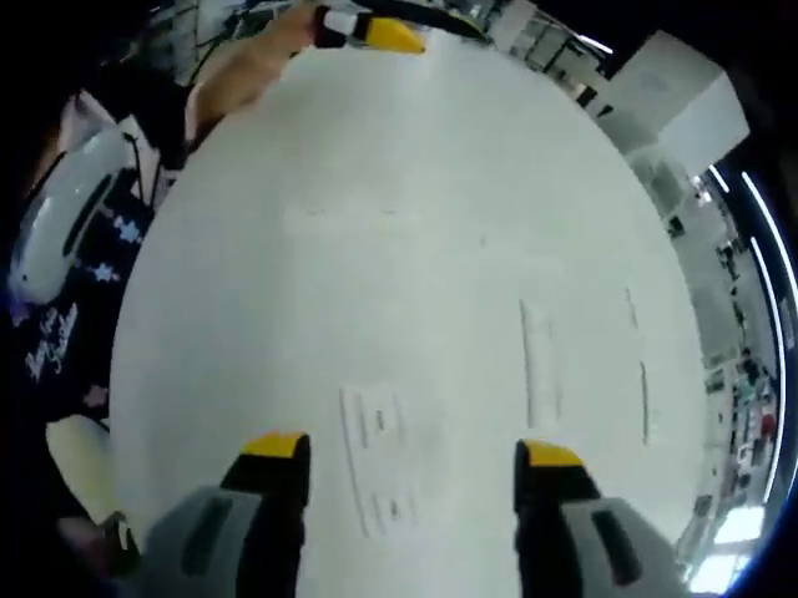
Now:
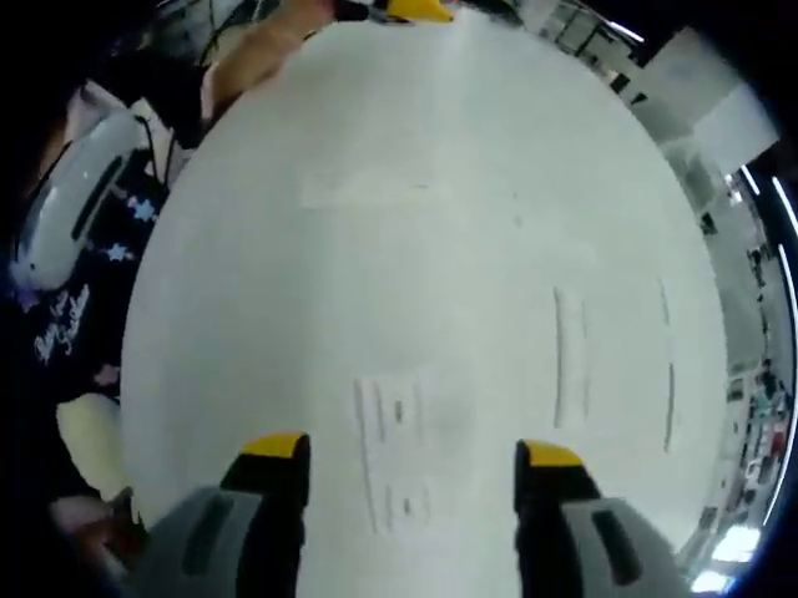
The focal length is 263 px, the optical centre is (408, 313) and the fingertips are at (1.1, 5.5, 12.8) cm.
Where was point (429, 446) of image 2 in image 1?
[410, 452]
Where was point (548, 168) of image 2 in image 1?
[513, 189]
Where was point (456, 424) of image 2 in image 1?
[434, 430]
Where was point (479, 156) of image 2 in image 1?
[447, 180]
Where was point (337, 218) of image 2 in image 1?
[313, 245]
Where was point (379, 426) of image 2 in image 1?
[362, 434]
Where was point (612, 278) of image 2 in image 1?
[578, 289]
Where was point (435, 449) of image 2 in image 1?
[416, 454]
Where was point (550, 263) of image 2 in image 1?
[515, 279]
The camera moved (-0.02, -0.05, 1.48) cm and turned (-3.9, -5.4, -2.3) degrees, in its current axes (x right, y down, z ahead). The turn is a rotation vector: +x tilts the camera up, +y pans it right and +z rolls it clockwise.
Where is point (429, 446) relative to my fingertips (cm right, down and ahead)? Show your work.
Same point in image 1: (410, 452)
Lens distortion: too large to triangulate
Depth ≈ 13.6 cm
Right of the camera ≈ 1.2 cm
Down from the camera ≈ 7.6 cm
Offset = (right, down, depth) - fingertips = (1.2, 7.6, 13.6) - (1.1, 5.5, 12.8) = (0.1, 2.1, 0.8) cm
Between the fingers? no
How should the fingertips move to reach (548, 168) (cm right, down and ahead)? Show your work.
Same point in image 1: (513, 189)
Lens distortion: too large to triangulate
Depth ≈ 21.4 cm
Right of the camera ≈ 14.5 cm
Down from the camera ≈ -15.1 cm
Offset = (right, down, depth) - fingertips = (14.5, -15.1, 21.4) - (1.1, 5.5, 12.8) = (13.4, -20.6, 8.6) cm
Between the fingers? no
